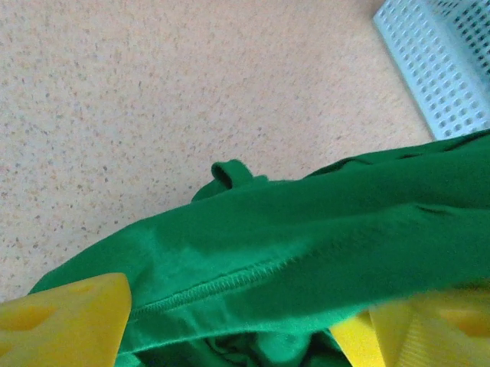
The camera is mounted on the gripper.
To get the tool pointing straight at the cloth at (242,274), which way do I go and by how much, in cm?
left: 0.2 cm; up: 0.3 cm
